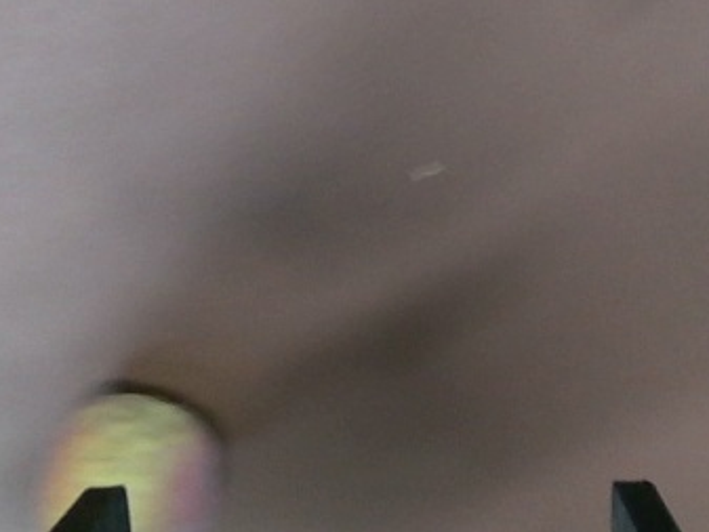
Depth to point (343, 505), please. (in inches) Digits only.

16.1

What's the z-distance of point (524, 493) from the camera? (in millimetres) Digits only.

384

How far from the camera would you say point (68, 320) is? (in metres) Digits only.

0.370

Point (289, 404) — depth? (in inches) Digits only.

14.8

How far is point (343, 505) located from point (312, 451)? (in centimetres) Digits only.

3.9

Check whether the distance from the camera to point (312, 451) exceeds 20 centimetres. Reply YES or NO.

YES

